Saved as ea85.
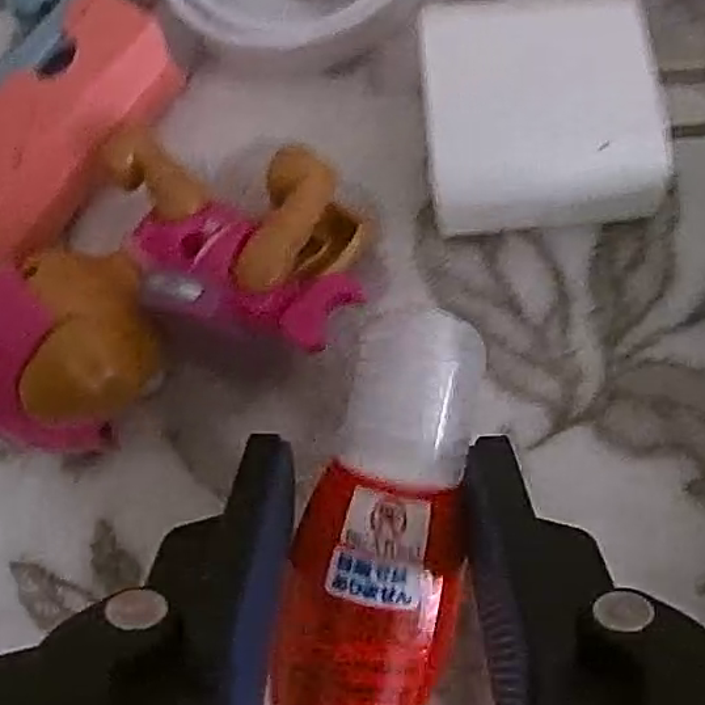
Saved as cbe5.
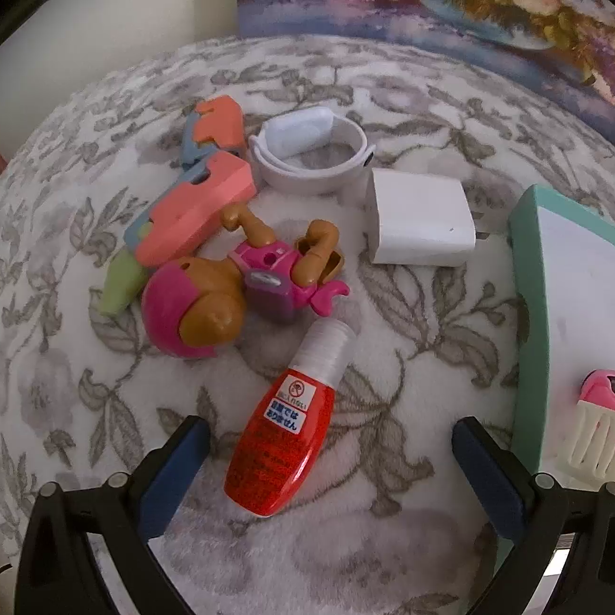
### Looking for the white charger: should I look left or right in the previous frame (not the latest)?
Right.

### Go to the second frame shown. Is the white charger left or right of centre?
Right.

